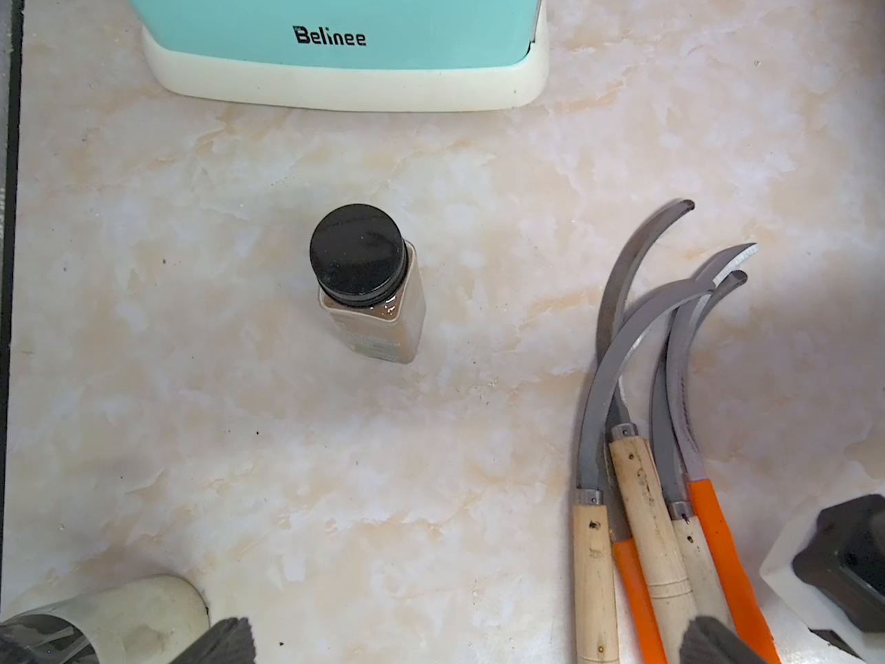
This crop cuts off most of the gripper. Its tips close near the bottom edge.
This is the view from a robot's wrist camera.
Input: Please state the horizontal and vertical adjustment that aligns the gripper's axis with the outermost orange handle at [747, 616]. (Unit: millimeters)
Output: Right: 162 mm, then down: 139 mm
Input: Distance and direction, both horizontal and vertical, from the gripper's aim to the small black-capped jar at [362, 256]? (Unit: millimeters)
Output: Left: 43 mm, then up: 44 mm
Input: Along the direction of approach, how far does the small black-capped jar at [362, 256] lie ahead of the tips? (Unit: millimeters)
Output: 142 mm
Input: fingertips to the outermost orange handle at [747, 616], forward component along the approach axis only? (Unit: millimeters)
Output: 115 mm
